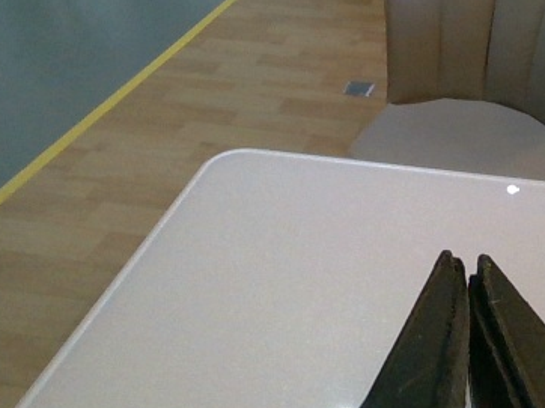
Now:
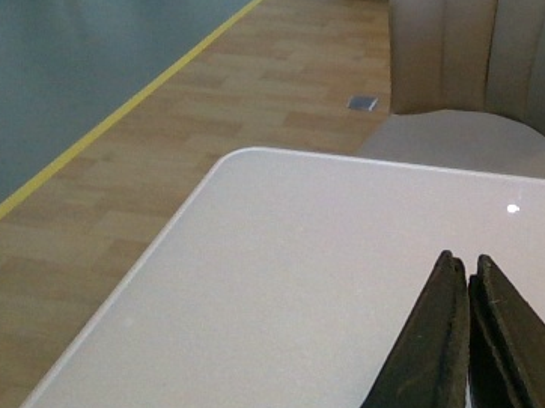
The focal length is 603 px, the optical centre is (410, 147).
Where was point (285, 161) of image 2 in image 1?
[275, 162]
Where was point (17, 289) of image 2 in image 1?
[9, 284]
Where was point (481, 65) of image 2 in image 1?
[480, 53]
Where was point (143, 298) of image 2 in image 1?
[123, 317]
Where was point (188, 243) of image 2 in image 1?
[172, 254]
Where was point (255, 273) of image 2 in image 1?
[242, 287]
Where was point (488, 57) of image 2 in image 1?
[488, 45]
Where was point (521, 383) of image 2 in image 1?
on the gripper
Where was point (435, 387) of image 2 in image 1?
on the gripper
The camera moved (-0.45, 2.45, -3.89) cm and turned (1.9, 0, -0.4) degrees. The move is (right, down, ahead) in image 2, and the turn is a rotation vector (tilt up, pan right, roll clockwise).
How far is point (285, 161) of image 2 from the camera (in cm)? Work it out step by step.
Match in image 1: (275, 162)
Lens distortion: small
Without the rotation = (275, 162) rotated by (-1.9, 0, 0.4) degrees = (275, 181)
Parallax in y = 181 − 161 = 20 px
Pixels from centre = 181 − 147 = 34 px
Depth = (focal length × move down − pixels from centre × move ahead) ÷ parallax = (603 × 2.45 − 34 × (-3.89)) ÷ 20 = (1477.35 − (-132.26)) ÷ 20 = 1609.61 ÷ 20 = 80.5 cm
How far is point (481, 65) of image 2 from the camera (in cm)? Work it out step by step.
Match in image 1: (480, 53)
Lens distortion: small
Without the rotation = (480, 53) rotated by (-1.9, 0, 0.4) degrees = (480, 74)
Parallax in y = 74 − 65 = 9 px, too small to triangulate
Depth ≈ 132.7 cm
